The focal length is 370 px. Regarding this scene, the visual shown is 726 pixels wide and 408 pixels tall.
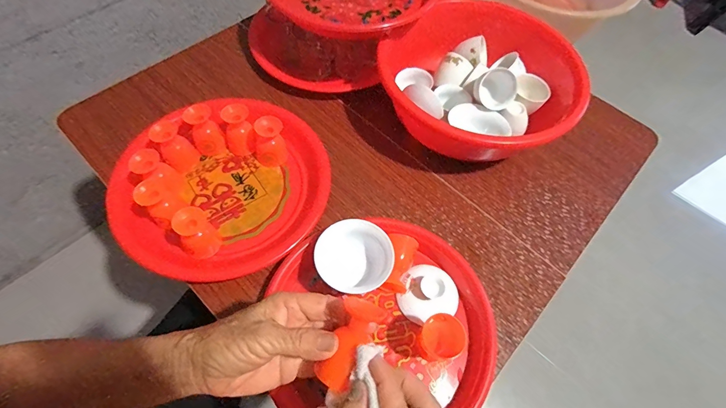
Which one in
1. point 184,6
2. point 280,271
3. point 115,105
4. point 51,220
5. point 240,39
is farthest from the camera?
point 51,220

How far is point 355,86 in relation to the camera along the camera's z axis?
1.838 feet

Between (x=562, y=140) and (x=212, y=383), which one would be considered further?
(x=562, y=140)

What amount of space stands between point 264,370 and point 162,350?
0.254ft

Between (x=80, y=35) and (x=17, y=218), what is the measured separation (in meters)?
0.449

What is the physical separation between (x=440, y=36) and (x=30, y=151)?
853mm

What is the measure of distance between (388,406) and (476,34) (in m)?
0.553

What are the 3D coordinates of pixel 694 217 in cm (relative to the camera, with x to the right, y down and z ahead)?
(108.1, 4.4, 119.9)

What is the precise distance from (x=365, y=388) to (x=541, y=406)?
32.25 inches

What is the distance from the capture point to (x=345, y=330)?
10.96 inches

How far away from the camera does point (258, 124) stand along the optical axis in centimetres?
46.1

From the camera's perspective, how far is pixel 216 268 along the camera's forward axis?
419 millimetres

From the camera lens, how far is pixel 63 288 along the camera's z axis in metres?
0.995

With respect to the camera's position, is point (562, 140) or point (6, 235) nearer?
point (562, 140)

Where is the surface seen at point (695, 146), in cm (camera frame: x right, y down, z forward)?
(149.7, -25.9, 165.4)

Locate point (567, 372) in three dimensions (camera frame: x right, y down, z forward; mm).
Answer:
(490, 403, 881)

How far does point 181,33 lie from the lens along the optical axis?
0.847 m

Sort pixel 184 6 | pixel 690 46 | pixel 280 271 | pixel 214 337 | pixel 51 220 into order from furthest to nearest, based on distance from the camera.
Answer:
1. pixel 690 46
2. pixel 51 220
3. pixel 184 6
4. pixel 280 271
5. pixel 214 337

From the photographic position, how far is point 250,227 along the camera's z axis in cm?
45.5

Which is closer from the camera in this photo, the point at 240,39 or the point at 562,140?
the point at 562,140

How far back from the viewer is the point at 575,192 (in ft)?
1.672

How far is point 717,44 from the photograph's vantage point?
156.3cm

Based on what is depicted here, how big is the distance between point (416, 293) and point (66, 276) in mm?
1042
